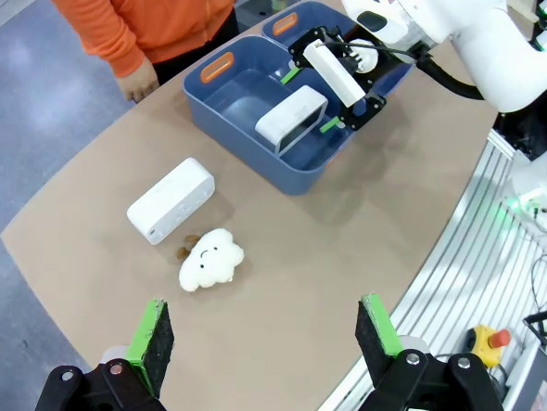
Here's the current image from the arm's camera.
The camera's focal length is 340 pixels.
How far is the spot at pixel (222, 310) from where the picture was taken? Answer in m. Reply in plain English.
Answer:
Measured from the camera, the spot at pixel (222, 310) is 0.476 metres away.
Determine the distance from the spot at pixel (94, 293) to the spot at pixel (355, 122). Answer in m. Reply in plain English.
Answer:
As the crow flies, the spot at pixel (94, 293) to the spot at pixel (355, 122) is 0.469 metres.
I want to know how far the spot at pixel (447, 351) is from the spot at pixel (499, 20). Answer in m. Reply in plain English.
Answer:
The distance from the spot at pixel (447, 351) to the spot at pixel (499, 20) is 0.648 metres.
